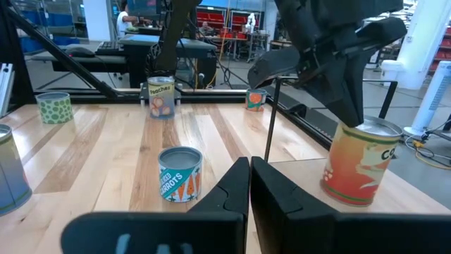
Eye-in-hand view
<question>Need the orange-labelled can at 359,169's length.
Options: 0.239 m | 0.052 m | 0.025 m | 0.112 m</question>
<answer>0.112 m</answer>
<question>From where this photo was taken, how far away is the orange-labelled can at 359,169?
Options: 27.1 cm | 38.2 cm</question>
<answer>27.1 cm</answer>
